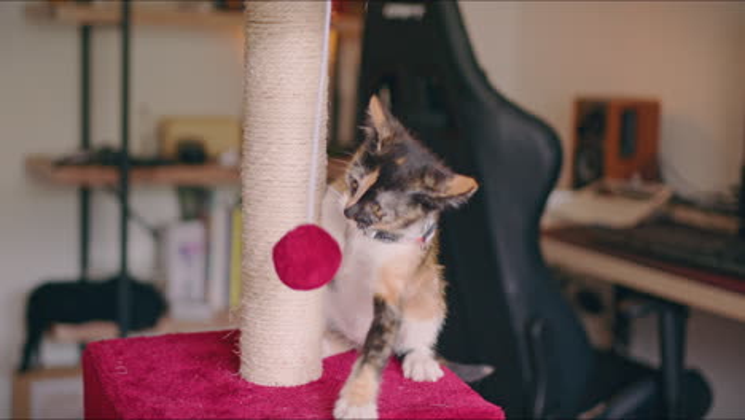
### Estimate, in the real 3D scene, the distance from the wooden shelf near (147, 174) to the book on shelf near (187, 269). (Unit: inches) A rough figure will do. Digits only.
11

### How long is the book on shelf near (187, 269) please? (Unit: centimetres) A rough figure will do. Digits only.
23

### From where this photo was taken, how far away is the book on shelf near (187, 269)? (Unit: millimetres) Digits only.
2808

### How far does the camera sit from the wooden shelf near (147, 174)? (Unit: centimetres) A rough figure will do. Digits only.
266

